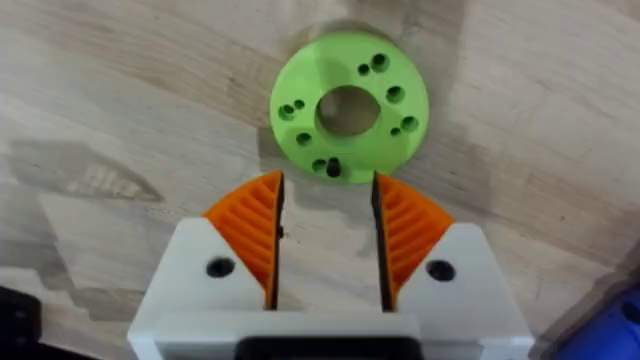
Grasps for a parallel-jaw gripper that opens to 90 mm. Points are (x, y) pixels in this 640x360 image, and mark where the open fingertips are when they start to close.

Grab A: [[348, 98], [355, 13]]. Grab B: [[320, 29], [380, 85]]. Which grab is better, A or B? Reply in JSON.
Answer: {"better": "A", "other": "finger_hits_object"}

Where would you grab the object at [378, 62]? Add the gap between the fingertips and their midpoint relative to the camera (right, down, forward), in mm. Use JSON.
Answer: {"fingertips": [[256, 106], [342, 107]], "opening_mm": 52, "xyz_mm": [-15, -41, 220]}

